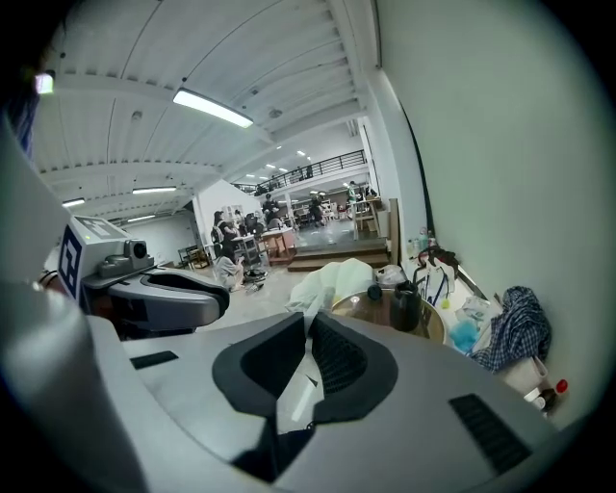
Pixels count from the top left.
Estimate depth: the spot at pixel [302, 111]. (in centimeters) Round it.
211 centimeters

Estimate depth: the spot at pixel [344, 139]. (in centimeters) Round it.
562 centimeters

Estimate depth: the spot at pixel [341, 117]. (in centimeters) Round it.
212 centimeters

Estimate depth: the spot at pixel [352, 129]. (in centimeters) Round it.
549 centimeters

Estimate depth: the spot at pixel [265, 264]. (in centimeters) Round it.
354 centimeters

